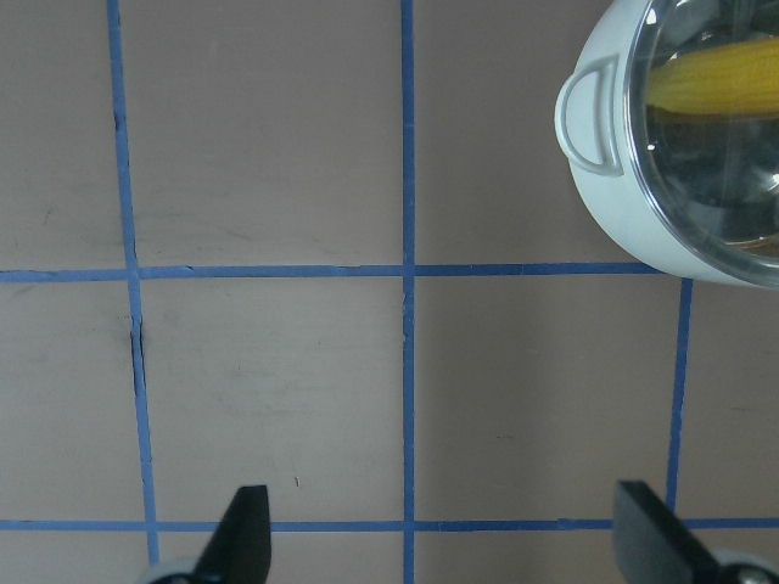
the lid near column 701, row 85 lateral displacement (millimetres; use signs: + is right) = 196
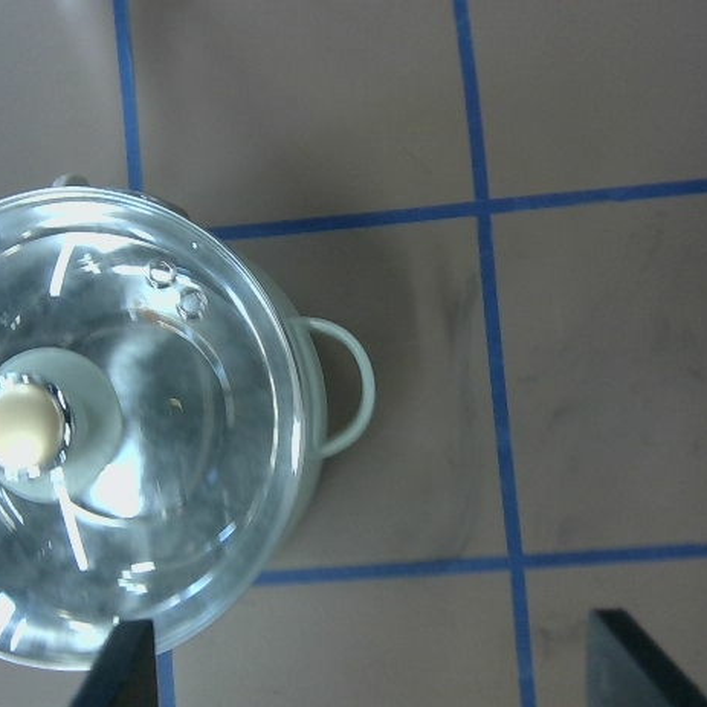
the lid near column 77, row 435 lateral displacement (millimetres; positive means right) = -117
